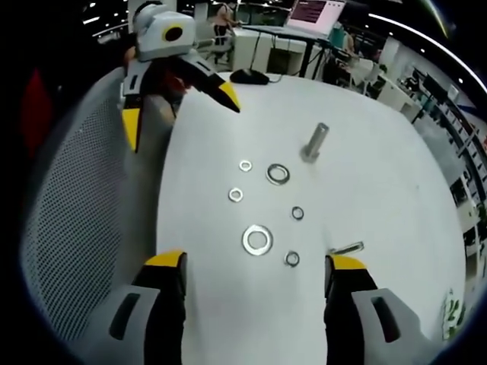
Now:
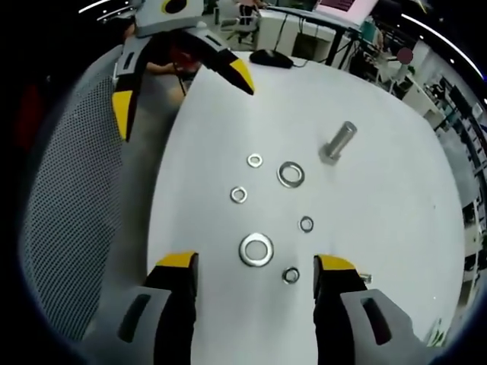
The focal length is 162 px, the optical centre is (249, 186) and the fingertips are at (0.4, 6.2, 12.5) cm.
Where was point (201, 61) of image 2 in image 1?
[193, 85]
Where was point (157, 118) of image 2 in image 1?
[154, 133]
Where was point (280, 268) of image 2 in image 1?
[280, 253]
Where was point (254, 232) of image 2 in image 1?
[253, 224]
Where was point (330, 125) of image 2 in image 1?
[307, 130]
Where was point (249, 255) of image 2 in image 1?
[251, 245]
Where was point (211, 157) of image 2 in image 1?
[207, 166]
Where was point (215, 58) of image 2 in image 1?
[206, 82]
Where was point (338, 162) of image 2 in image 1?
[317, 159]
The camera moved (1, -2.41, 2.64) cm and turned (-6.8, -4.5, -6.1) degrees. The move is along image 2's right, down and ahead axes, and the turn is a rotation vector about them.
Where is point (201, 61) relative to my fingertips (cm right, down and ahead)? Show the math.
In image 1: (193, 85)
Lens distortion: too large to triangulate
Depth: about 14.8 cm
Right of the camera: about -5.9 cm
Down from the camera: about -15.4 cm
From the fingertips = (right, down, depth) - fingertips = (-5.9, -15.4, 14.8) - (0.4, 6.2, 12.5) = (-6.3, -21.6, 2.3) cm
If I closed now, would that point be between the fingertips? no
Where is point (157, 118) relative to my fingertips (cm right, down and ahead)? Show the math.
In image 1: (154, 133)
Lens distortion: too large to triangulate
Depth: about 20.2 cm
Right of the camera: about -14.1 cm
Down from the camera: about -10.4 cm
From the fingertips = (right, down, depth) - fingertips = (-14.1, -10.4, 20.2) - (0.4, 6.2, 12.5) = (-14.5, -16.6, 7.7) cm
If I closed now, would that point be between the fingertips? no
